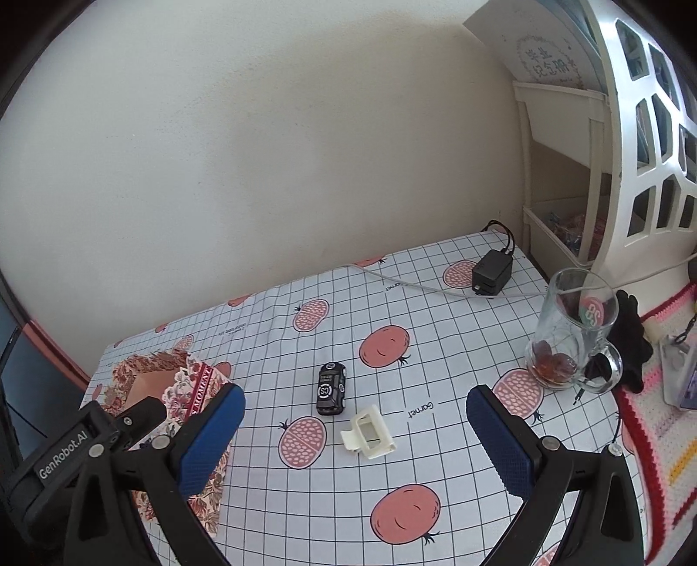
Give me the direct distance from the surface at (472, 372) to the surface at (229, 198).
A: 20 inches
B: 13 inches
A
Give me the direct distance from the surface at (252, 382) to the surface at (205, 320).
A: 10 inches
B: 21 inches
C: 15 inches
A
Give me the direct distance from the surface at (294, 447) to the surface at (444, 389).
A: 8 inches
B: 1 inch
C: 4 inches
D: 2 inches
A
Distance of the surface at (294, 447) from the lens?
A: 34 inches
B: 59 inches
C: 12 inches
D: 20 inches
C
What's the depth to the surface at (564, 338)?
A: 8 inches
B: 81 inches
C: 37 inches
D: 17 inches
A
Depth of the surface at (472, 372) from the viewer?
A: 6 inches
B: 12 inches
B
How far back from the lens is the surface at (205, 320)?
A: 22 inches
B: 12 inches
A
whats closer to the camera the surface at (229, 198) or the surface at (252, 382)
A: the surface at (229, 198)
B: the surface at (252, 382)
B
